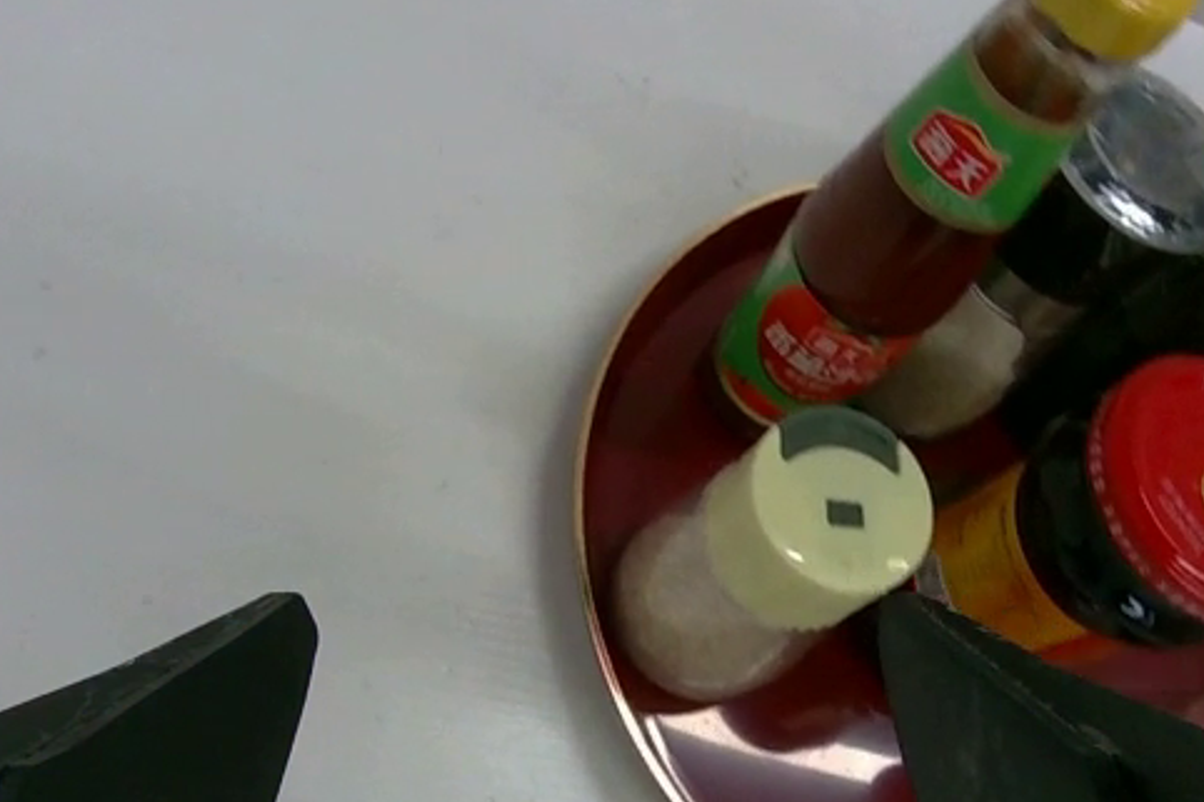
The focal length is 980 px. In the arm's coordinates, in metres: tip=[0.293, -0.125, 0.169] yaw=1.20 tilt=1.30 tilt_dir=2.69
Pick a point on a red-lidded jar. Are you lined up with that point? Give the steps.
Red-lidded jar: pixel (1172, 518)
Going straight down, the gripper lands at: (453, 764)
Offset right in the image ≈ 0.137 m
Offset up in the image ≈ 0.039 m
Image right, in the arm's axes = (cos(yaw), sin(yaw)) = (cos(1.20), sin(1.20)) = (0.362, 0.932)
Image up, in the arm's axes = (-sin(yaw), cos(yaw)) = (-0.932, 0.362)
Move = offset right × image right + offset up × image up = 0.137 × (0.362, 0.932) + 0.039 × (-0.932, 0.362) = (0.013, 0.142) m
Goal = tip + move = (0.293, -0.125) + (0.013, 0.142) = (0.306, 0.017) m
Distance to move = √(0.013² + 0.142²) = 0.143 m
Lined up (within 0.02 m)? 0.143 ≥ 0.02, so no
